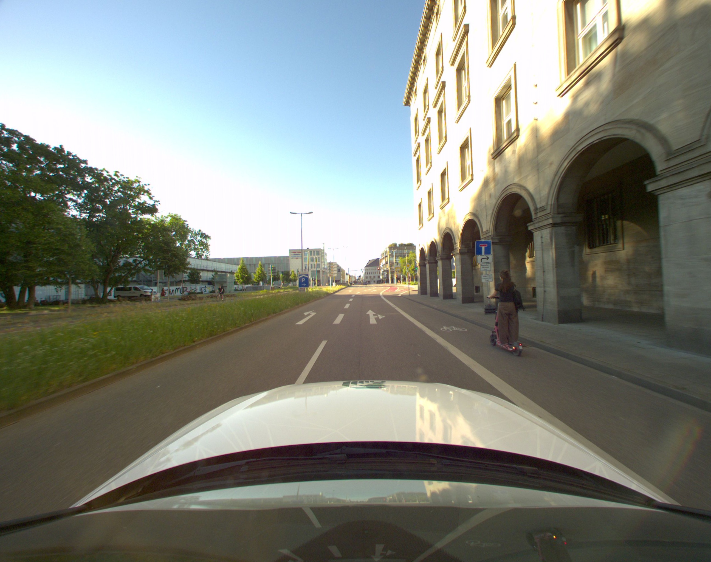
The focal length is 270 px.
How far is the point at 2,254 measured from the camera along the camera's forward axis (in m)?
21.1

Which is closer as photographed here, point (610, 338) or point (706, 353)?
point (706, 353)

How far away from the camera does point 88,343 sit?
4353 mm

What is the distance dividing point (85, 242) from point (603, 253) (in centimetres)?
3176

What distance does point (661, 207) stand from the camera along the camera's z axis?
16.3ft

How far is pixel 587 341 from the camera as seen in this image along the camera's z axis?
5.67 meters

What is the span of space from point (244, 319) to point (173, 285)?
64.3 meters

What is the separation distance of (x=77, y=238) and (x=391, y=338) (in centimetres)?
2585

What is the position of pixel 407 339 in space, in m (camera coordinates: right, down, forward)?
(1.23, 1.55, 6.92)

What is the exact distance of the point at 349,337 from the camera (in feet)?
24.2

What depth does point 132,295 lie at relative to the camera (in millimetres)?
38261

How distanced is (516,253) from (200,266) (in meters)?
72.2

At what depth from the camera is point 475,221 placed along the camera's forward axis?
13.8 metres

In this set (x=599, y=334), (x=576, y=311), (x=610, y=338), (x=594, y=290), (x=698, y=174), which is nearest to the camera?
(x=698, y=174)

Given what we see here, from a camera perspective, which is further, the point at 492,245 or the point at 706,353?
the point at 492,245

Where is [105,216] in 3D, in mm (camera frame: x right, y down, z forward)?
(-27629, -6711, 28826)

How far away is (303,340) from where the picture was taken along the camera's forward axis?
6961 millimetres

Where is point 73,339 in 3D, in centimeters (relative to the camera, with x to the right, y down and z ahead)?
(-514, 106, 476)

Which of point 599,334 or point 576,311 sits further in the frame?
point 576,311

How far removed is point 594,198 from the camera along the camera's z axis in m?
10.5

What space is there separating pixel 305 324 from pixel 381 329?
9.68ft

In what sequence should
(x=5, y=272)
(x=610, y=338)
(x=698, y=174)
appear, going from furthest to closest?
(x=5, y=272) > (x=610, y=338) > (x=698, y=174)

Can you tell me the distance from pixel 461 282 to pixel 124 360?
14.5 metres
